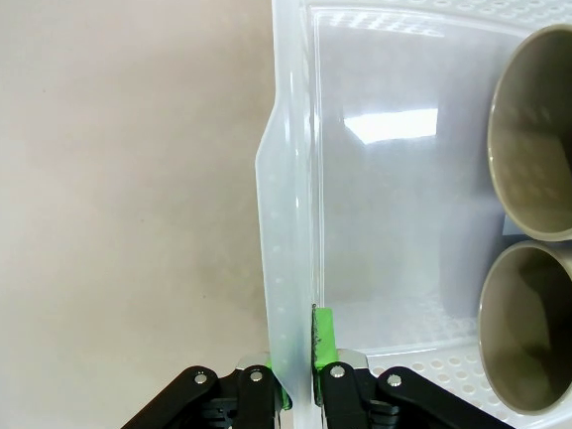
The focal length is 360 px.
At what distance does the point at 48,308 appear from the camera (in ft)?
0.623

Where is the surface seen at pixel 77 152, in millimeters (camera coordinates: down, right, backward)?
(-32, -105, -159)

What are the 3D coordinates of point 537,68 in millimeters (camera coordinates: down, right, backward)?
(-68, 113, -125)

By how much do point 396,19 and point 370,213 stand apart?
0.090m

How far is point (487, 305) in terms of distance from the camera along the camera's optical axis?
16.4cm

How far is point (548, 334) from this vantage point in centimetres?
15.0

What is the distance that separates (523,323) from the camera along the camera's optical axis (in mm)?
156

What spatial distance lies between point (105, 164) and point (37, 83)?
0.201 ft

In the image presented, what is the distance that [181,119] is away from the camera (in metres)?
0.155

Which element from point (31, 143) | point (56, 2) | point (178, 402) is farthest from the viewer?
point (31, 143)

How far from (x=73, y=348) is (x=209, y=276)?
0.119 metres

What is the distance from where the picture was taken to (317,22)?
0.138 meters

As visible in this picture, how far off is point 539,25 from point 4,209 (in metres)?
0.312

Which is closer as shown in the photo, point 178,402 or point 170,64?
point 178,402

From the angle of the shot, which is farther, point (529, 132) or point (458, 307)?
point (458, 307)

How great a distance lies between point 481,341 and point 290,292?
127 millimetres

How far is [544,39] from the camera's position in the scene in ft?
0.356

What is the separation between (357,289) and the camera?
0.177m

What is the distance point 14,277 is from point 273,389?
0.640 ft

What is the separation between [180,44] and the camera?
0.472 ft

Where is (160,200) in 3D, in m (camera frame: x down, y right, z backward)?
(-0.007, -0.061, -0.167)

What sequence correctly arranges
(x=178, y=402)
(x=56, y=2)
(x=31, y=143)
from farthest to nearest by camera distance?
(x=31, y=143)
(x=56, y=2)
(x=178, y=402)
